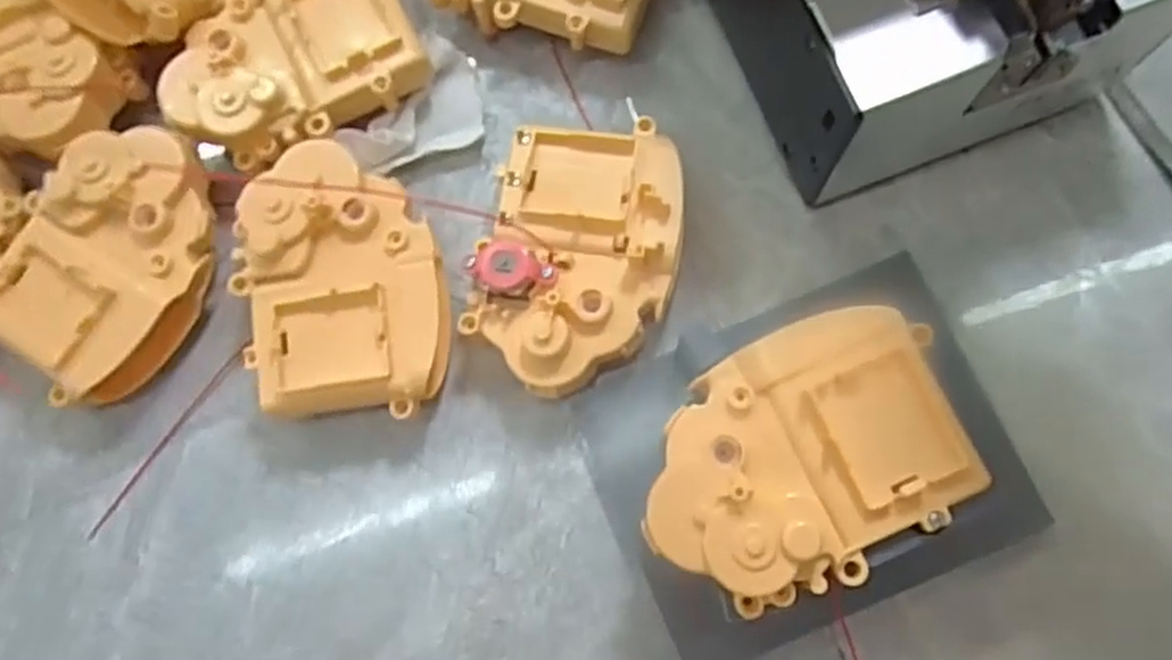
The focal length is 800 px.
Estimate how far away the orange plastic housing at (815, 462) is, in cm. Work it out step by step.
Edges: (644, 536), (955, 411)
True size ≈ 10.1 cm
Size in pixels = sqrt((955 - 644)^2 + (536 - 411)^2) = 335 px
Distance from the camera = focal length * true size / size in pixels = 800 * 10.1 / 335 = 24.1 cm
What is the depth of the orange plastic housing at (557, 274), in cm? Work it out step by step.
Edges: (557, 128), (557, 398)
True size ≈ 9.9 cm
Size in pixels = 398 - 128 = 270 px
Distance from the camera = focal length * true size / size in pixels = 800 * 9.9 / 270 = 29.3 cm
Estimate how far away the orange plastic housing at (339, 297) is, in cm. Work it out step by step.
Edges: (332, 139), (332, 412)
True size ≈ 10.2 cm
Size in pixels = 412 - 139 = 273 px
Distance from the camera = focal length * true size / size in pixels = 800 * 10.2 / 273 = 29.9 cm
